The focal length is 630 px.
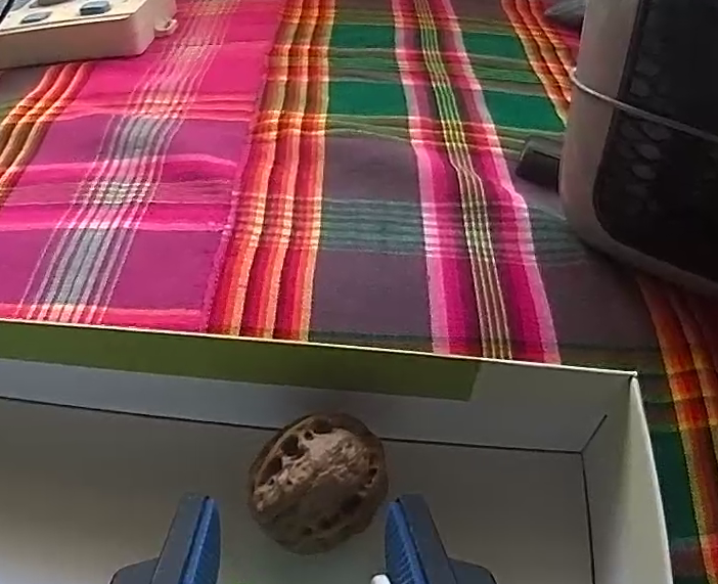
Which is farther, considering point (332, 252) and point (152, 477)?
point (332, 252)

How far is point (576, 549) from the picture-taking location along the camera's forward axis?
0.446 feet

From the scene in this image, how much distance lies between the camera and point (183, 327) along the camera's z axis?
0.18 metres

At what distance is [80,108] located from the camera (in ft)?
0.89

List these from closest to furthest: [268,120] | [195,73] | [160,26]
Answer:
[268,120] → [195,73] → [160,26]

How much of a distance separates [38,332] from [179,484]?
0.05 metres

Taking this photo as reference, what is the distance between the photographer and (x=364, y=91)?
0.941ft

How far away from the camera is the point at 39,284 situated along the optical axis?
0.19 metres

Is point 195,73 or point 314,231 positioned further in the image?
point 195,73

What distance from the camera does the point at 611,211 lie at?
0.19m

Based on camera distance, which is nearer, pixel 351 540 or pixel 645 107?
pixel 351 540

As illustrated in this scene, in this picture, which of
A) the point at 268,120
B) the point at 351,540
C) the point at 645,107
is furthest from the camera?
the point at 268,120

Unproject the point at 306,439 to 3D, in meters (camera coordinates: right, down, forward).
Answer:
(-0.011, 0.030, 0.127)

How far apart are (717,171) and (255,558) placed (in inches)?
6.51

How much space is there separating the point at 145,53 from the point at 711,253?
11.54 inches

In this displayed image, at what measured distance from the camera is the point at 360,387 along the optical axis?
14.0 cm

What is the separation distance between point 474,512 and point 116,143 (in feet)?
0.67

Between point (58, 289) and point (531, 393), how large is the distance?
0.15 meters

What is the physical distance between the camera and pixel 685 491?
0.493 feet

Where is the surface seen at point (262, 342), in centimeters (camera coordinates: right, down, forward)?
(-2.1, 1.1, 13.3)

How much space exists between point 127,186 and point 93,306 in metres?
0.06

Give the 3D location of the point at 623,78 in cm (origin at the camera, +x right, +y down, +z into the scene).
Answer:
(7.6, -6.2, 16.2)

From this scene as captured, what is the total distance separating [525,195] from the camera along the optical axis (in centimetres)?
23.5
